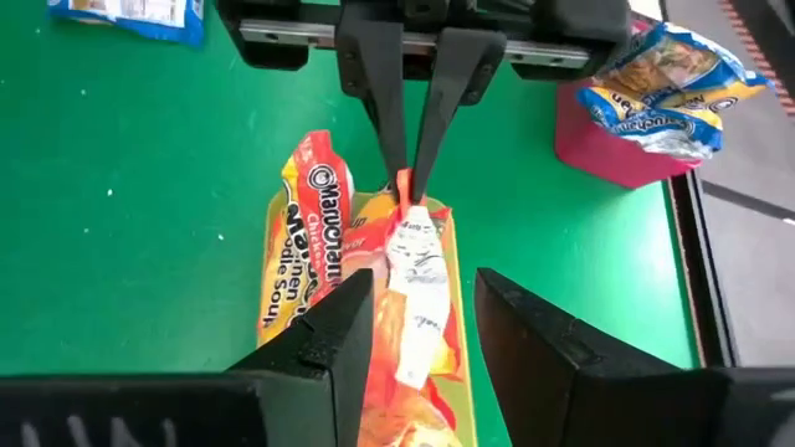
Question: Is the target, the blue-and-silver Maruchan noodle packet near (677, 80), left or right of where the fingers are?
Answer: right

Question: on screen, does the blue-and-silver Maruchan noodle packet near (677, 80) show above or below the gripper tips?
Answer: above

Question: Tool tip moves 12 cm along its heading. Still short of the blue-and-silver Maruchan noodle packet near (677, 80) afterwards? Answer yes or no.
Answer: yes

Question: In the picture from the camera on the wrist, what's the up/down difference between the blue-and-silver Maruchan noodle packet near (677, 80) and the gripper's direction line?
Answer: 4.8 cm up

